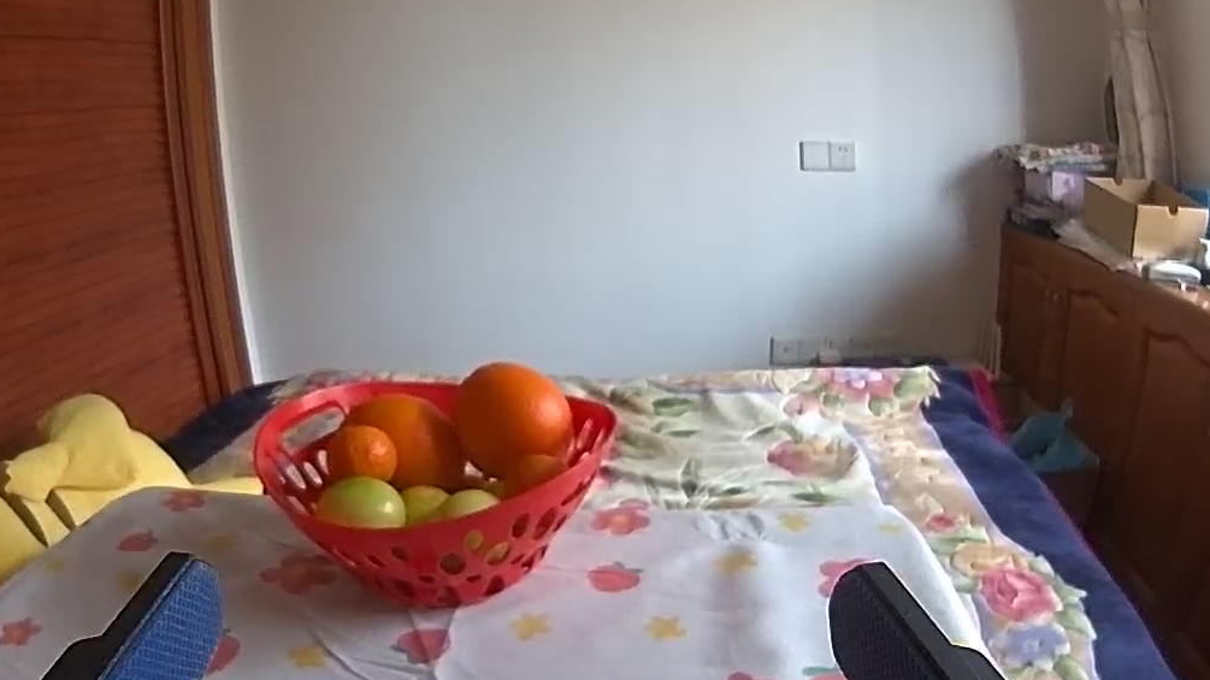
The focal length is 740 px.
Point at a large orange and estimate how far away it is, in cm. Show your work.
Location: (513, 418)
Endpoints: (457, 433), (564, 395)
Span in the image = sqrt((564 - 457)^2 + (433 - 395)^2) = 114 px
Real span: about 7.8 cm
Depth = focal length * real span / span in the image = 740 * 7.8 / 114 = 50.6 cm
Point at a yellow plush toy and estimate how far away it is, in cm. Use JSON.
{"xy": [53, 502], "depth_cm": 72.7}
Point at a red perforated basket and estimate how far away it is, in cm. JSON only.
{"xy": [444, 568], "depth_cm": 40.4}
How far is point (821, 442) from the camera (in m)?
1.207
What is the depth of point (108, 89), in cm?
109.9
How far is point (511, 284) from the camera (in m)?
2.298
